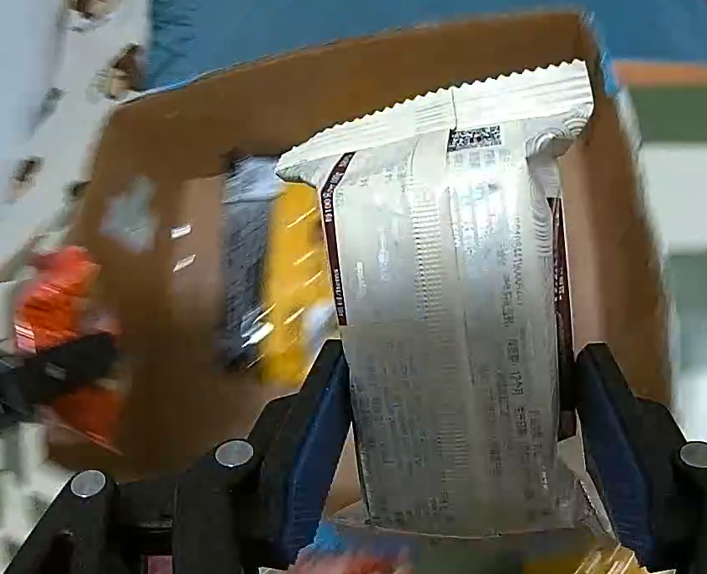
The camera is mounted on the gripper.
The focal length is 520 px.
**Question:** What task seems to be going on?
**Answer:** The gripper seems to be moving a packaged item into or out of a cardboard box.

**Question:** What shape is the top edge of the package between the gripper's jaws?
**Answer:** It is a wide, flattened seal with a zigzag edge.

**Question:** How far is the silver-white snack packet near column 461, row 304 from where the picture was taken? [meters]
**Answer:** 0.102 meters

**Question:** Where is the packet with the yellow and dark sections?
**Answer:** Inside the cardboard box

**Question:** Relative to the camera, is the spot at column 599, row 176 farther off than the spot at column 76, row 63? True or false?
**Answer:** False

